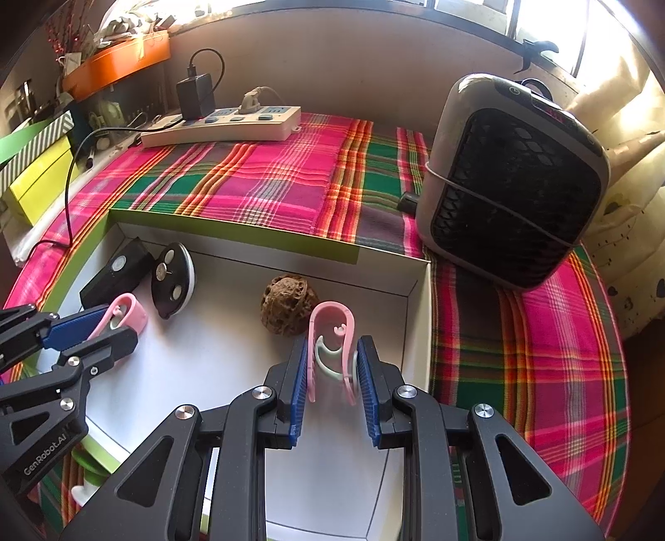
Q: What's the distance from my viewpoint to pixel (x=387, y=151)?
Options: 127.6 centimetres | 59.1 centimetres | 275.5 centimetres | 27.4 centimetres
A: 27.4 centimetres
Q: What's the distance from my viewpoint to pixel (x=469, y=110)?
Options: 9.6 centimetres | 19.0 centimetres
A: 9.6 centimetres
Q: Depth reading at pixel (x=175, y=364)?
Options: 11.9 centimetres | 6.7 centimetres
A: 11.9 centimetres
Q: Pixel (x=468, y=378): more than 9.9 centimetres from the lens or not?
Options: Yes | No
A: Yes
